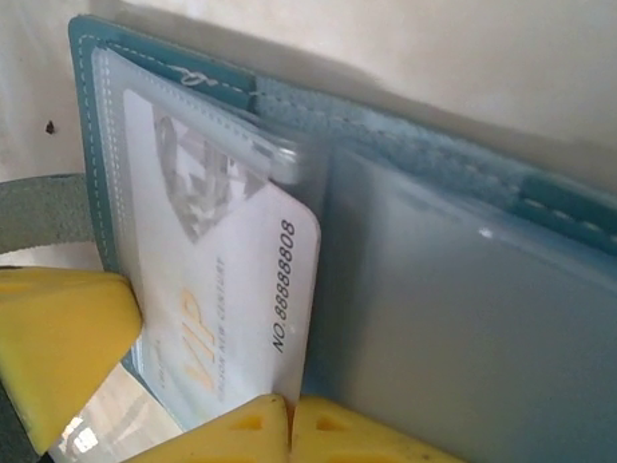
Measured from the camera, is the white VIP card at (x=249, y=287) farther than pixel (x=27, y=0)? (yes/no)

No

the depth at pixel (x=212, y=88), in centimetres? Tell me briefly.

Seen from the camera, pixel (x=212, y=88) lies at a depth of 8.7cm.

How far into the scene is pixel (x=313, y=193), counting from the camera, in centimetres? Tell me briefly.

In this image, the depth of pixel (x=313, y=193) is roughly 7.5cm.

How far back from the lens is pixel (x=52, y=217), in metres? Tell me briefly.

Looking through the camera, pixel (x=52, y=217) is about 0.132m away.

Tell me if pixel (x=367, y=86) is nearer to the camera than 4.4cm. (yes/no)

No

